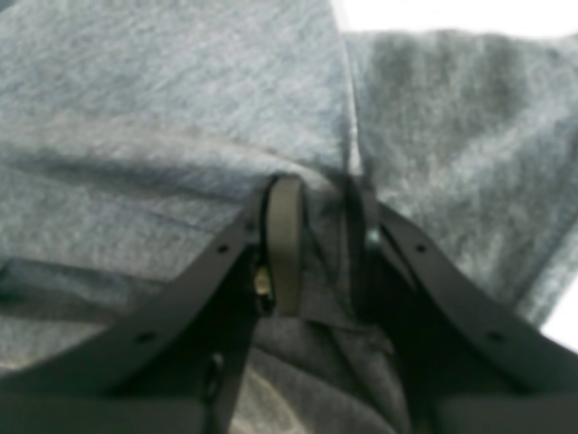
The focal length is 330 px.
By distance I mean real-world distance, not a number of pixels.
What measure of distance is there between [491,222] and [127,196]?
0.125 metres

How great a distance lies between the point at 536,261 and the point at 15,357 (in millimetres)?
180

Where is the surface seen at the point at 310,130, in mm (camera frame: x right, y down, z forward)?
(8, -30, 114)

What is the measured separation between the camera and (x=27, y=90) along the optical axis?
0.130 m

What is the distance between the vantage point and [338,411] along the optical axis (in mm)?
103

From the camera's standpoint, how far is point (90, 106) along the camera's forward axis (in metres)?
0.126

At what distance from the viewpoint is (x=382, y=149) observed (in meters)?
0.111

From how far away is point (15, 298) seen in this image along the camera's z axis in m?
0.133

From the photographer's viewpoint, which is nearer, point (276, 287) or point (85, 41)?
point (276, 287)

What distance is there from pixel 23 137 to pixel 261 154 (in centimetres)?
8.4

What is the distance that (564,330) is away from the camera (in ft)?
0.376

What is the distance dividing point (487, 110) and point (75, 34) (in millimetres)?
152

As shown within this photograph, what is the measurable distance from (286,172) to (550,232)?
0.089 meters

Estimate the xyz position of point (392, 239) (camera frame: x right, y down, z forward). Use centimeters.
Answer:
(2.7, 0.6, 8.3)

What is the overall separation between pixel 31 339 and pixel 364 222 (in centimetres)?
12.4

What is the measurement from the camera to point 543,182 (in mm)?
101

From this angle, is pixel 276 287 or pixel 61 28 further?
pixel 61 28

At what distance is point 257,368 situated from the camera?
0.110 metres

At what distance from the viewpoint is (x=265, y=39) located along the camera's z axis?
123 mm

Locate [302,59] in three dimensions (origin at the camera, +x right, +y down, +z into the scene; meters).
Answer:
(0.005, -0.057, 0.119)
